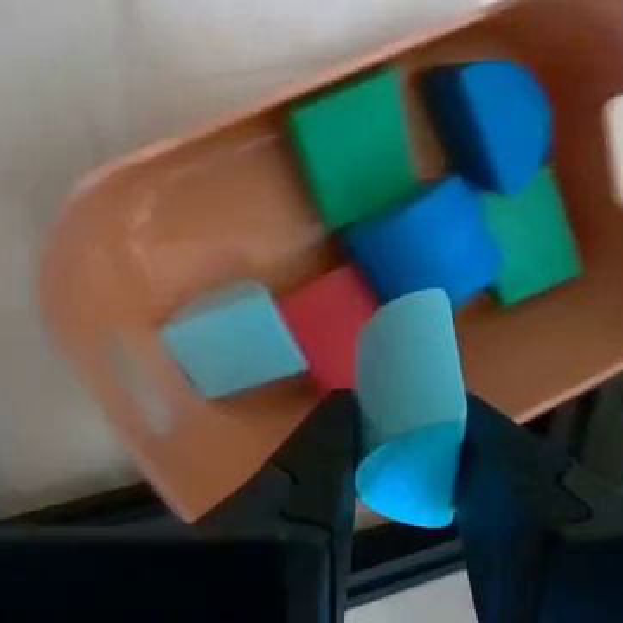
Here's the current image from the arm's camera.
the green block at x=350, y=132 width, estimated (mm) ... 30
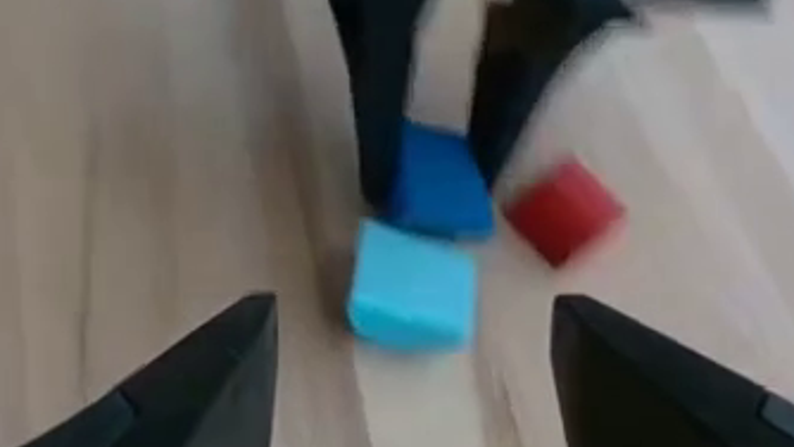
the red block at x=564, y=210 width, estimated (mm) ... 32
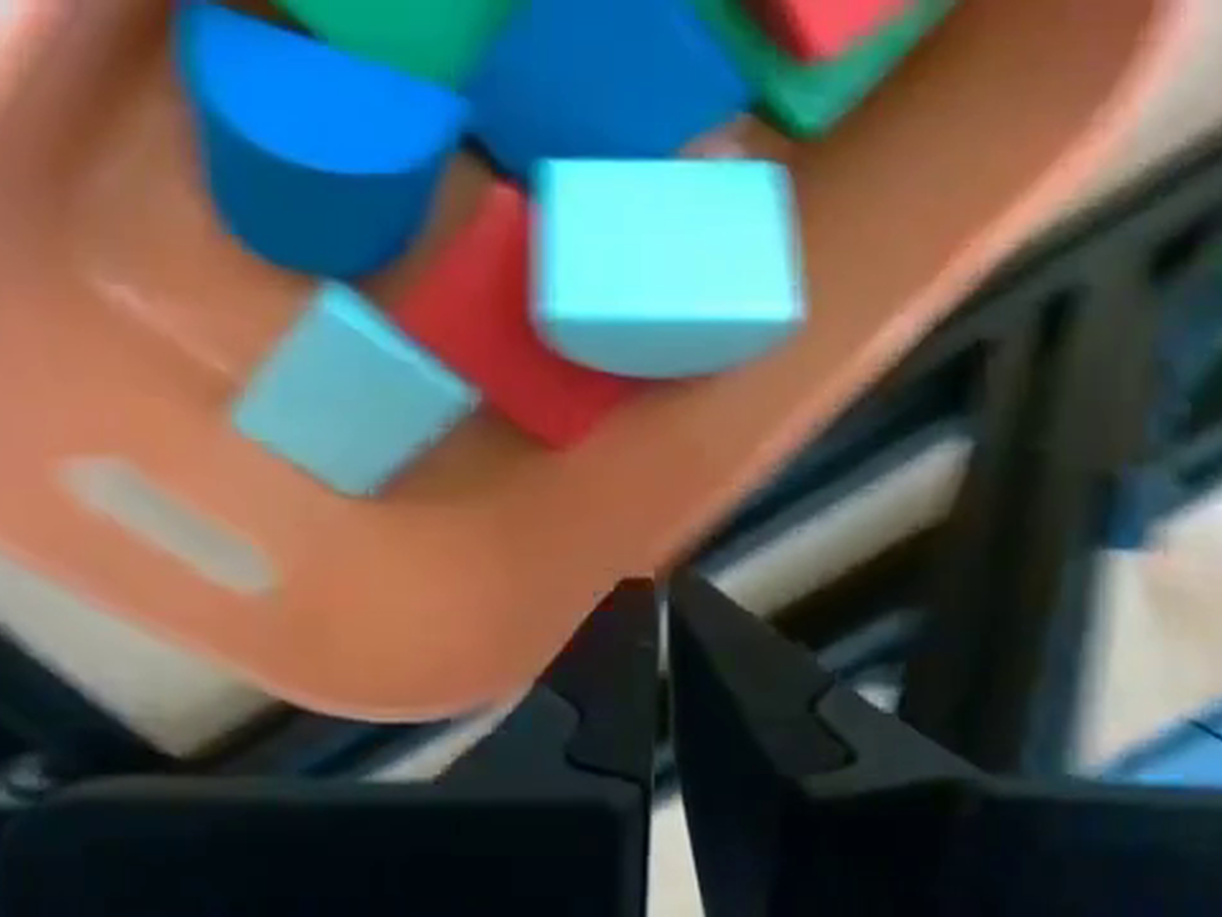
the blue cube at x=665, y=245 width, estimated (mm) ... 38
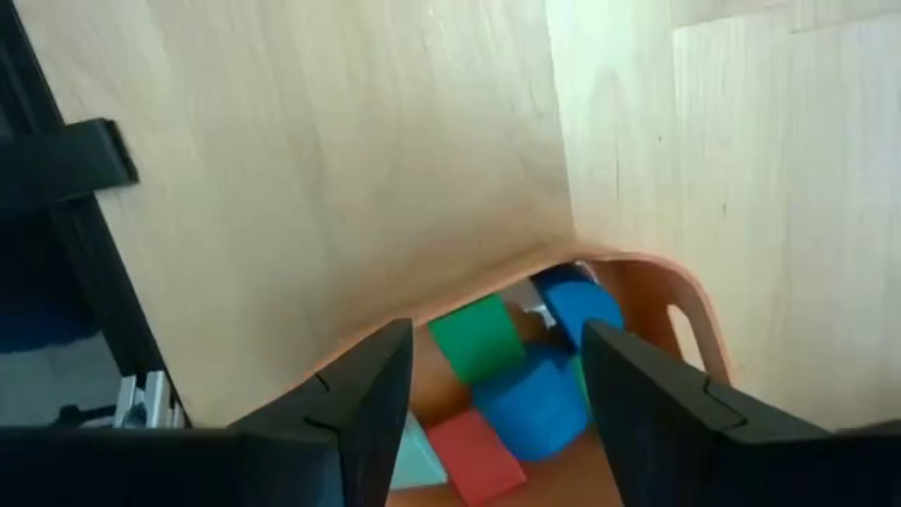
the blue rounded wooden block at x=530, y=402 width, estimated (mm) ... 36
